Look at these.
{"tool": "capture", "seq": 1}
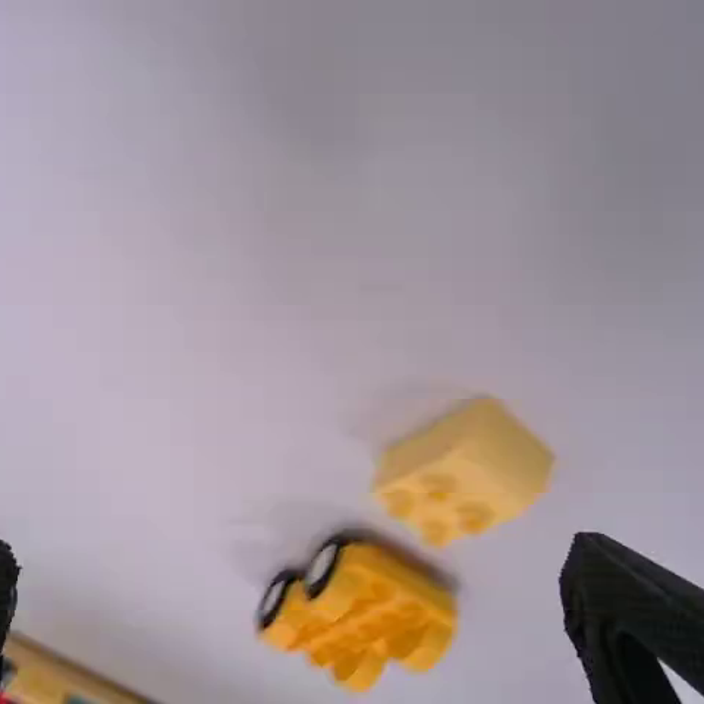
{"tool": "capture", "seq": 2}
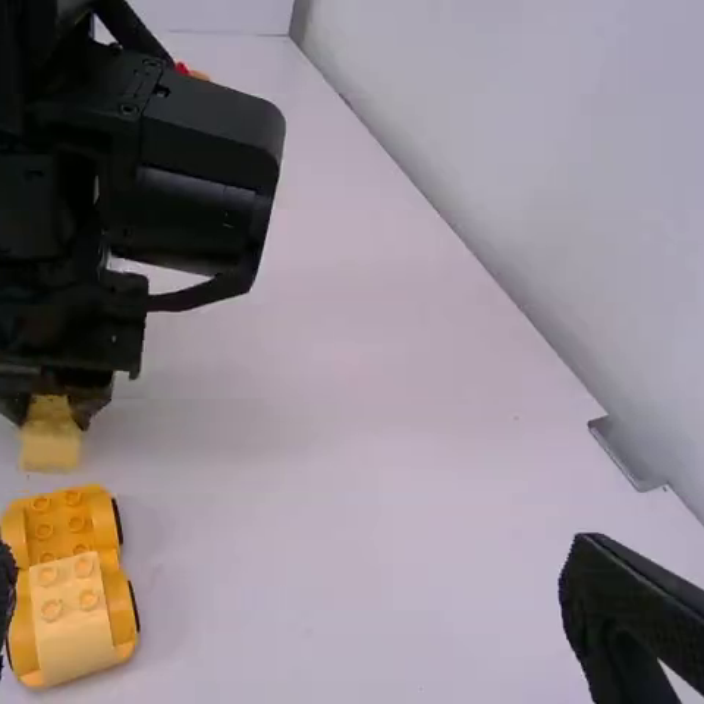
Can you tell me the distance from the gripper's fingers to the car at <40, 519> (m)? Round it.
0.25 meters
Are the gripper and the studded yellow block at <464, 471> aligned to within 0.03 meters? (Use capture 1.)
no
